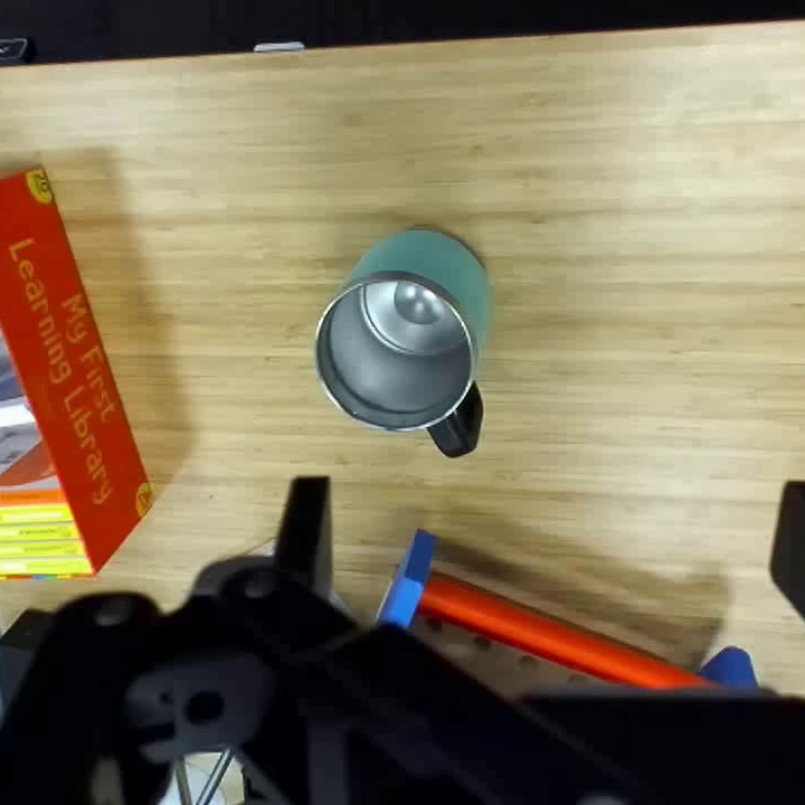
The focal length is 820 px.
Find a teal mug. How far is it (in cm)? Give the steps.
Pixel: (403, 322)
Opposite edges: (395, 430), (409, 230)
Size in pixels = √((409 − 395)² + (430 − 230)²) = 200 px
Physical size ≈ 11.8 cm
Distance from the camera = focal length × physical size / size in pixels = 820 × 11.8 / 200 = 48.4 cm
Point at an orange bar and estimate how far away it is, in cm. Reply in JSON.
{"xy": [457, 602], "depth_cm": 59.9}
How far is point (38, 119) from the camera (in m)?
0.525
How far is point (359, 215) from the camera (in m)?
0.515
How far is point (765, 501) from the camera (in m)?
0.556
